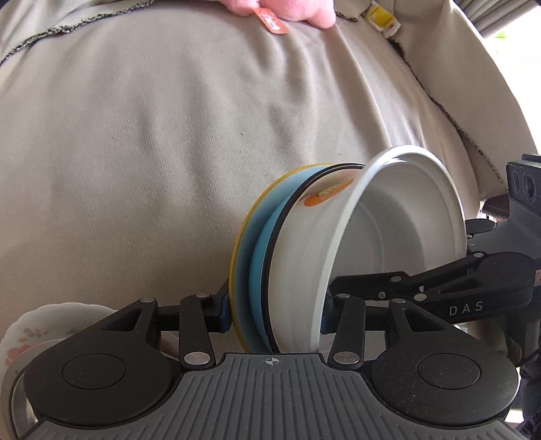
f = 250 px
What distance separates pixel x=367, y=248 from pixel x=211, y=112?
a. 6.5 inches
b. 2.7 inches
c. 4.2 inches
a. 6.5 inches
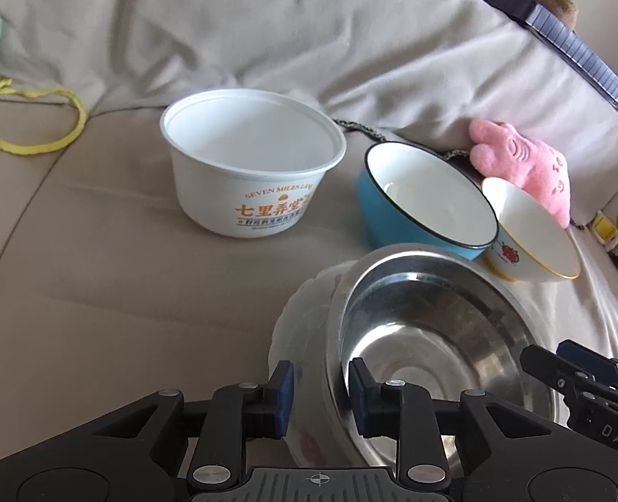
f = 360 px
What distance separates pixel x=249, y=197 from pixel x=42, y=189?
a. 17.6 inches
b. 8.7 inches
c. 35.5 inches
b. 8.7 inches
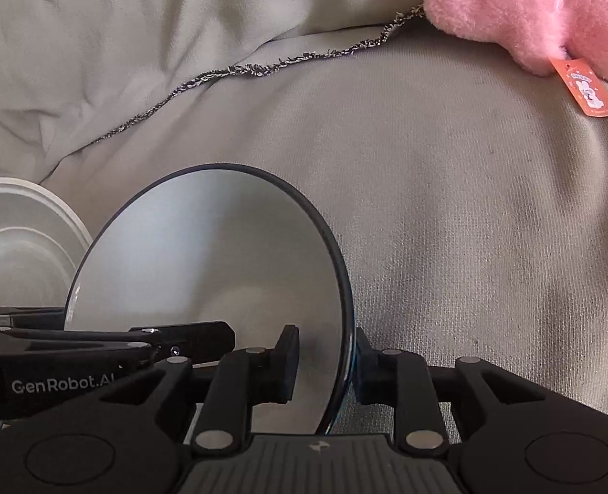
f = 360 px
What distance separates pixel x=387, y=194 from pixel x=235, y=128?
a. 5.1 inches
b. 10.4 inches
a. 5.1 inches
